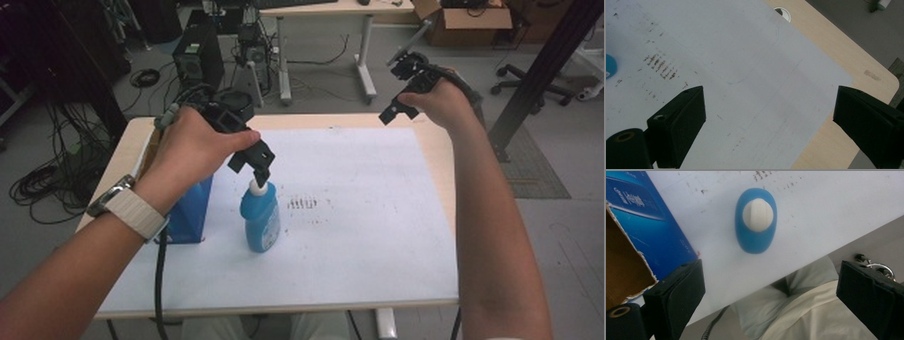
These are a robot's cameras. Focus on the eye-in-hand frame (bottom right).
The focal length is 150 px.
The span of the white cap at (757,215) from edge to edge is 3.2 centimeters.
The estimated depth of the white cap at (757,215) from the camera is 15.5 centimeters.
